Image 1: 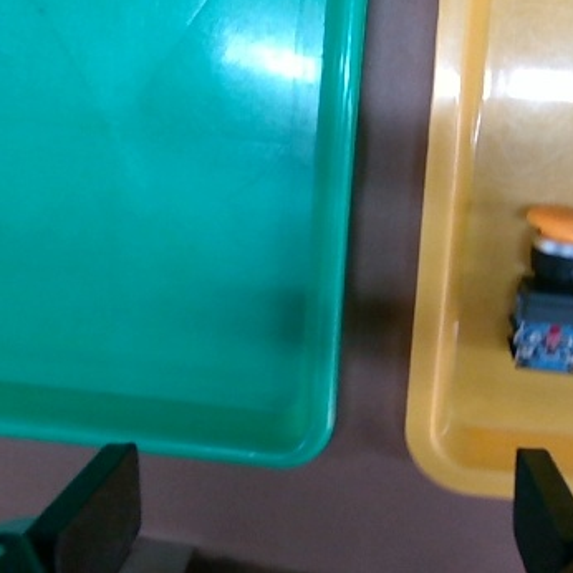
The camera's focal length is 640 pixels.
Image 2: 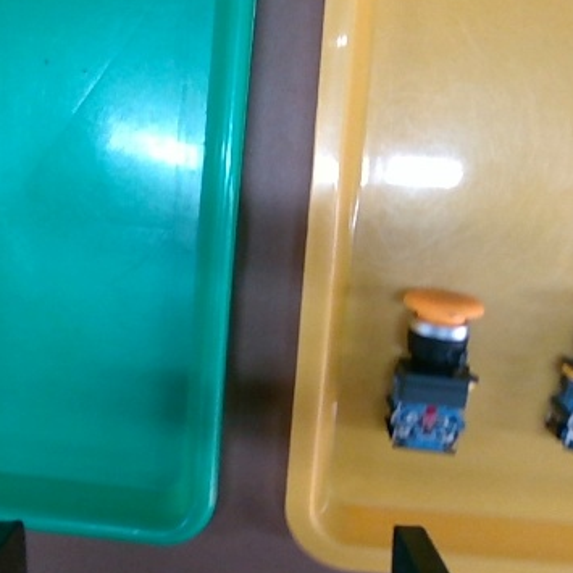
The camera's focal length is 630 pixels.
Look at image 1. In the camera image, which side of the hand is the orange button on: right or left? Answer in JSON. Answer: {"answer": "right"}
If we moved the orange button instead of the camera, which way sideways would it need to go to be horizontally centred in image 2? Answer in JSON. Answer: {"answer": "left"}
